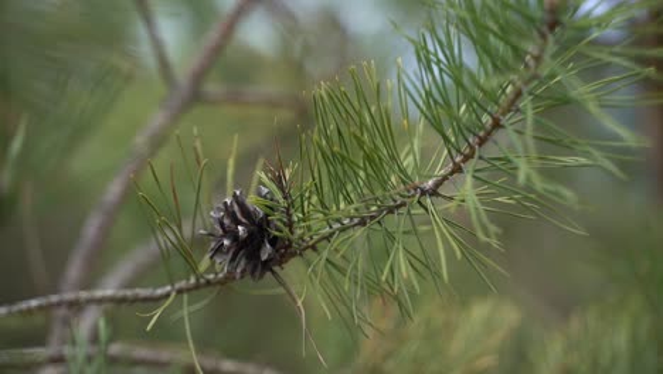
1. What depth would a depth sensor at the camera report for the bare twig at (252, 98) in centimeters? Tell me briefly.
The bare twig at (252, 98) sits about 84.8 cm away.
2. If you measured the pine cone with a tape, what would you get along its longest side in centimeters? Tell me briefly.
That's around 3.8 cm.
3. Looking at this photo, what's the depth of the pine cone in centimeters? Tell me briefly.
Its depth is about 47.7 cm.
